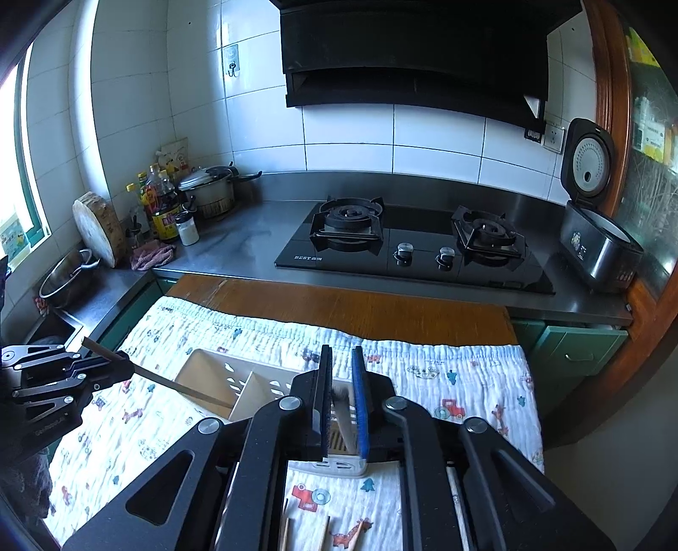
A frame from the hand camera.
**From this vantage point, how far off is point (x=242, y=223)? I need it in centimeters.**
86.6 centimeters

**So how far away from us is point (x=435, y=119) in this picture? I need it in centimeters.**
71.5 centimeters

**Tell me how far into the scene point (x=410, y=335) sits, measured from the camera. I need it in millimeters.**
436 millimeters

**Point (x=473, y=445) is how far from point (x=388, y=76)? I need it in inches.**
36.3 inches

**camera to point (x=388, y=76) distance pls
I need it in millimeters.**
619 millimeters

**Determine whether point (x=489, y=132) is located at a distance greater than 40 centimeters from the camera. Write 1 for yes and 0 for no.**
1

